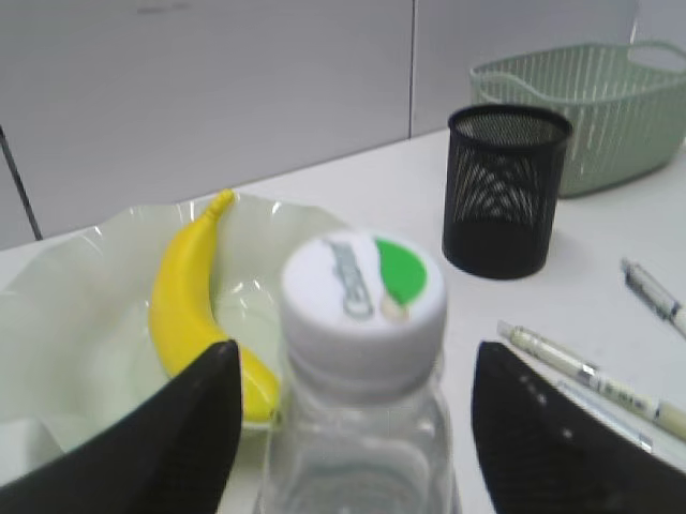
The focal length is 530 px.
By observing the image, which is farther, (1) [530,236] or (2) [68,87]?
(2) [68,87]

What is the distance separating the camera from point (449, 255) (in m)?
0.392

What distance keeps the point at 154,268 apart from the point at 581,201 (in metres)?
0.358

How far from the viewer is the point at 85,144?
0.434m

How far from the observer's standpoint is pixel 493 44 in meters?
0.622

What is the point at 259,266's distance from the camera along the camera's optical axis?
14.33 inches

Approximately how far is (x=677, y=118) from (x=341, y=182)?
1.003 feet

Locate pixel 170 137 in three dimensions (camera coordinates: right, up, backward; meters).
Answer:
(-0.152, 0.090, -0.468)

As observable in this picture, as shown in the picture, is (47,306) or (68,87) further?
(68,87)

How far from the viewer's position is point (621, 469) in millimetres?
71

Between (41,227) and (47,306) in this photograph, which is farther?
(41,227)

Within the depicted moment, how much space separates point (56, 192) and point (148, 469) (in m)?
0.429

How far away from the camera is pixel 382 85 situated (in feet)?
1.843

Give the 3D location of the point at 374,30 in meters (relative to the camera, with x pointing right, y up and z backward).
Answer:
(0.032, 0.209, -0.530)

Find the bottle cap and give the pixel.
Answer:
(362, 289)

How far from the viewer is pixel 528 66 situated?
0.554m

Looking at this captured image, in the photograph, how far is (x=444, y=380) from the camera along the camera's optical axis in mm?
291

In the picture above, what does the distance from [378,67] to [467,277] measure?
275mm
